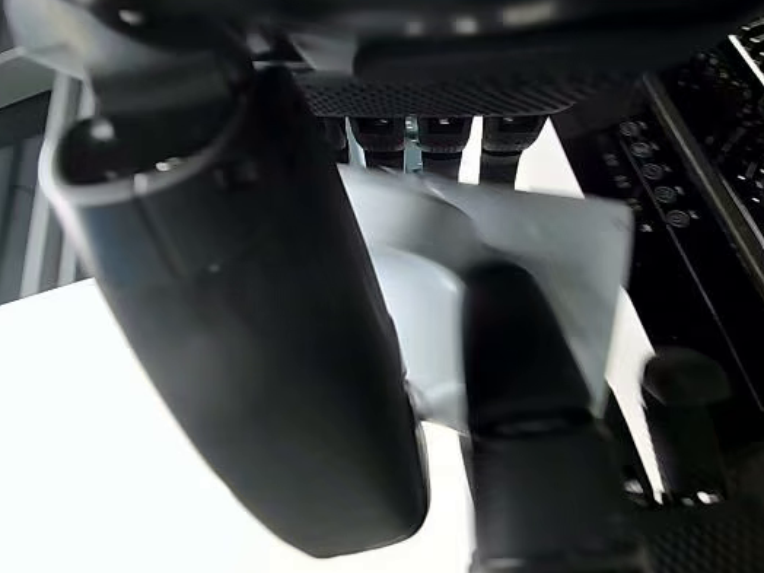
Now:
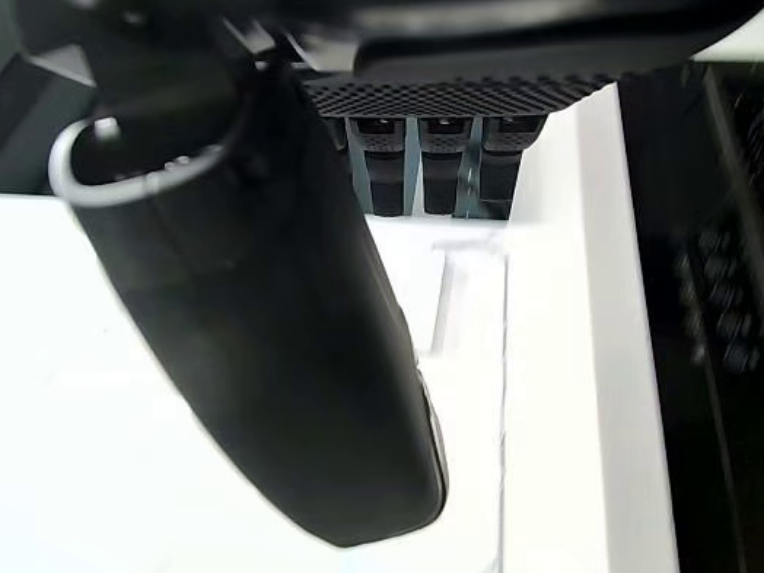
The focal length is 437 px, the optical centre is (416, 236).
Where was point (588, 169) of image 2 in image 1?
hidden
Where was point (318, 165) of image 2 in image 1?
on the gripper
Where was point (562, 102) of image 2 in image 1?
on the gripper
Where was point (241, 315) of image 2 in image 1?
on the gripper
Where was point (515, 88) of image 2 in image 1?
on the gripper
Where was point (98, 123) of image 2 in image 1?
on the gripper
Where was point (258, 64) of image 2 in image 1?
on the gripper
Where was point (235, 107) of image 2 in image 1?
on the gripper
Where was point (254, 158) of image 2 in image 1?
on the gripper
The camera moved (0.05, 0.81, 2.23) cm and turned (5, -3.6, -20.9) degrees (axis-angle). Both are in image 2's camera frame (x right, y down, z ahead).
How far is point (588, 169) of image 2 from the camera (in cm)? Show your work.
Same point in image 1: hidden, so can't triangulate
Depth by eye ≈ 37.2 cm
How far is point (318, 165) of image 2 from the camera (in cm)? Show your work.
Same point in image 1: it moves with the camera, so can't triangulate
Depth by eye ≈ 6.2 cm
